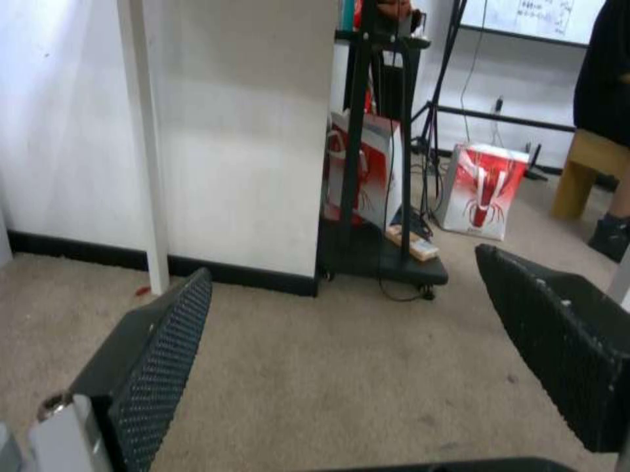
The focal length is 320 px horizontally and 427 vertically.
Operator: Find a black cart and give the pixel.
Robot: <381, 255>
